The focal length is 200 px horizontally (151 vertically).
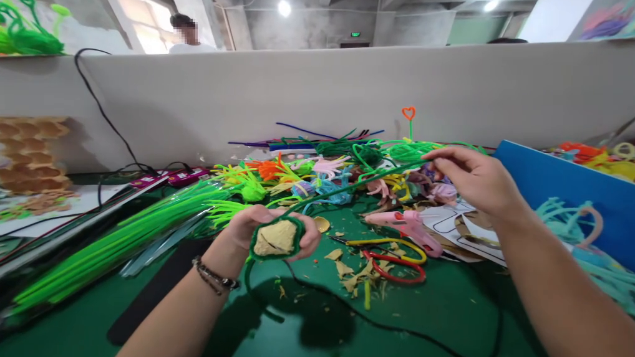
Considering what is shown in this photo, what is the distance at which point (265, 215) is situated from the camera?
0.20m

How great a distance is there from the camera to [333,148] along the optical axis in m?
0.51

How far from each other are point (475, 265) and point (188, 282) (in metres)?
0.40

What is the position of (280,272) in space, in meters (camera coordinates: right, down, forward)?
(-0.059, 0.196, 0.325)

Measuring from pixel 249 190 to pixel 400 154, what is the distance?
13.94 inches

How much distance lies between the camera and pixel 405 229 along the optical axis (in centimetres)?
33.5

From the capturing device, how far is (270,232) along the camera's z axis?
178 mm

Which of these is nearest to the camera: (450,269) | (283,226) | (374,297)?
(283,226)

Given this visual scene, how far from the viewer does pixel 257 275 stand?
1.055ft

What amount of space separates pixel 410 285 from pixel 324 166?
1.037 ft

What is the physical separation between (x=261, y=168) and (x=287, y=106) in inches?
23.30

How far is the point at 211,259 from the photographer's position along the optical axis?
0.751 feet

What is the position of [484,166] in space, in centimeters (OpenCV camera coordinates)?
(17.7, -1.7, 20.9)

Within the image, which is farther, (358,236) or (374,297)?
(358,236)

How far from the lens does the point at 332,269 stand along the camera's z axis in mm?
327

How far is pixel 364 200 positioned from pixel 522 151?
1.279 feet

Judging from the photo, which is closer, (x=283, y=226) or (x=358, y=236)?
(x=283, y=226)

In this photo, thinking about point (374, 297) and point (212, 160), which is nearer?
point (374, 297)

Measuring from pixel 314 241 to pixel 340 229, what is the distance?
0.22m

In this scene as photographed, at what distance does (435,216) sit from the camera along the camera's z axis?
16.12 inches

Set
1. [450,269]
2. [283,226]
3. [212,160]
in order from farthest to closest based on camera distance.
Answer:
[212,160], [450,269], [283,226]

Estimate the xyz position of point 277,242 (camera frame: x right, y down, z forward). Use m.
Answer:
(-0.034, 0.072, 0.173)

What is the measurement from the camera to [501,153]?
1.581 feet
